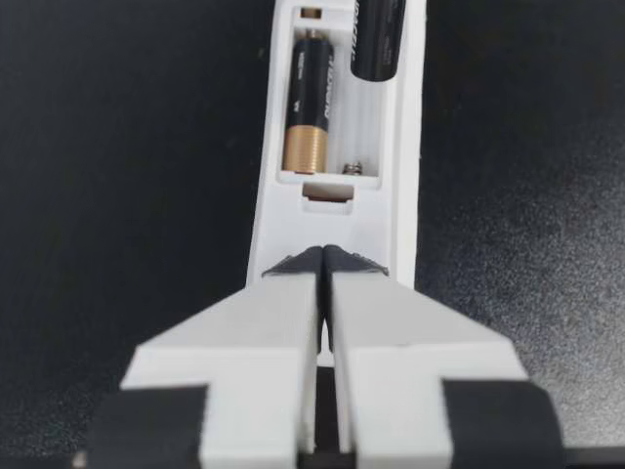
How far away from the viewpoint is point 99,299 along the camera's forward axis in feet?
0.749

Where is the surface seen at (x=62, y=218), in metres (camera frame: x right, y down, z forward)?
(-0.102, -0.005, 0.235)

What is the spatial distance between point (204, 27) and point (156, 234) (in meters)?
0.087

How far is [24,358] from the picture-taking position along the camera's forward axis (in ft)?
0.734

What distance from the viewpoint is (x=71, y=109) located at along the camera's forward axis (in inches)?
9.62

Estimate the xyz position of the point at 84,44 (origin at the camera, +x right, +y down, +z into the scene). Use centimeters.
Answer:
(-9.9, -7.5, 25.0)

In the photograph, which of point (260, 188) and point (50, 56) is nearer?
point (260, 188)

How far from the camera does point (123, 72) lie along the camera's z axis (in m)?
0.248

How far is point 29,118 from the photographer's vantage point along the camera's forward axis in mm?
244

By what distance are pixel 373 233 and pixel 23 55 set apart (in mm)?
161

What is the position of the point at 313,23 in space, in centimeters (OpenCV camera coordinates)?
(-0.6, -7.5, 22.5)

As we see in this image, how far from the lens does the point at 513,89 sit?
0.807 feet

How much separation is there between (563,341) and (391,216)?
0.260 feet

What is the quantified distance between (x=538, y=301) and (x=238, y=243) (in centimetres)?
11.2

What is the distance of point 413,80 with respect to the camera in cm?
23.3

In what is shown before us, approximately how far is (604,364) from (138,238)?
17.5 centimetres

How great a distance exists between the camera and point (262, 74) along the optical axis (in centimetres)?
24.8

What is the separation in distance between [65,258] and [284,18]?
0.393 ft

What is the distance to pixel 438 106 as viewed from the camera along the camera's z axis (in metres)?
0.245
